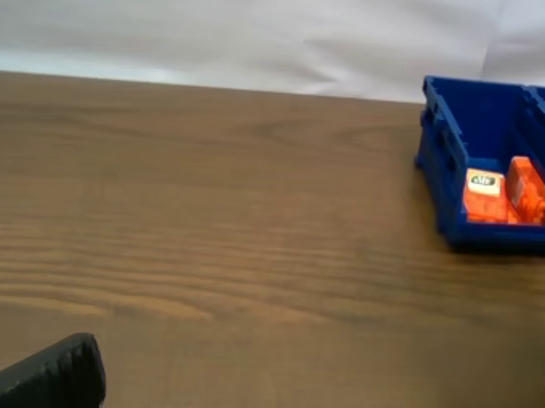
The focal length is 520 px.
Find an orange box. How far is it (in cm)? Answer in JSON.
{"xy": [531, 199], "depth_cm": 39.2}
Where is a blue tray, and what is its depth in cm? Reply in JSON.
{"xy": [491, 122], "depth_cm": 49.1}
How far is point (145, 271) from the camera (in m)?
0.339
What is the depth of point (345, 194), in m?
0.440
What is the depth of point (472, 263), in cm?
38.4
